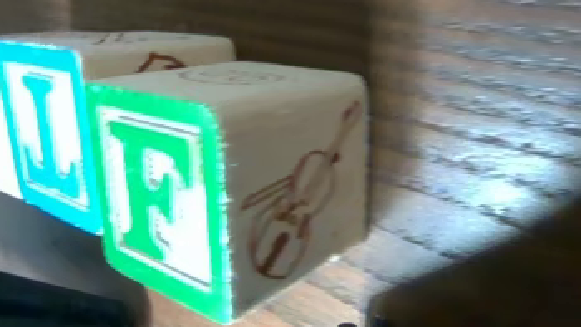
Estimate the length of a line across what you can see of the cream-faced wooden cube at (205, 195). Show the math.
Actual size: about 4.0 cm
Edge pixels: (104, 207), (365, 177)
Size in pixels = sqrt((365 - 104)^2 + (207 - 177)^2) = 263 px
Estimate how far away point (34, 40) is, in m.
0.088
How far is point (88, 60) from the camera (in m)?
0.078
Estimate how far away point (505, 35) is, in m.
0.070
